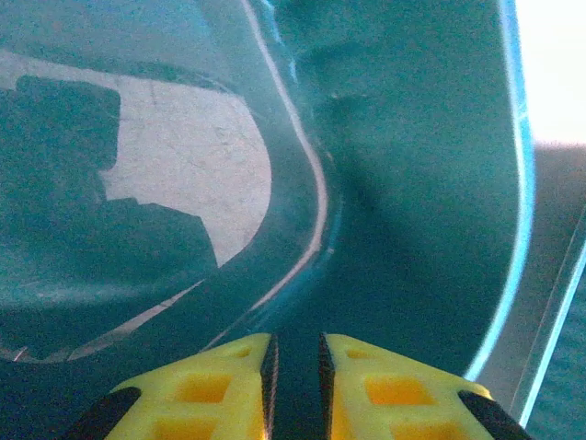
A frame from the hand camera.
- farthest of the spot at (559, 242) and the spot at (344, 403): spot at (559, 242)
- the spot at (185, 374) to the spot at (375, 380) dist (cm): 4
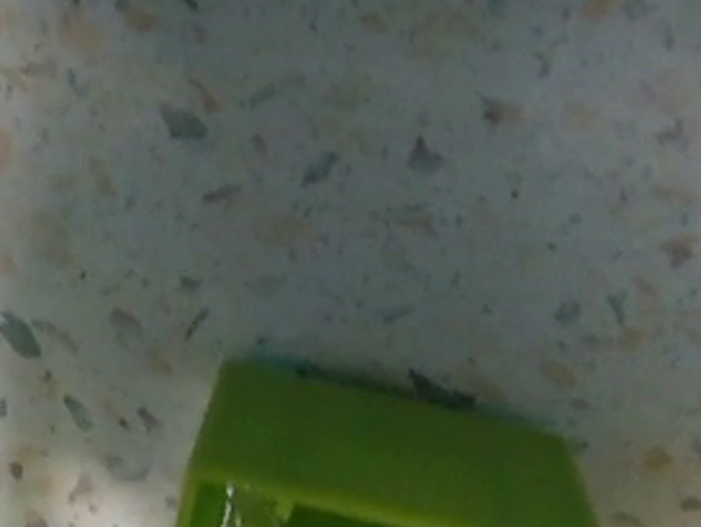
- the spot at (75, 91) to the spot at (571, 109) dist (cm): 4
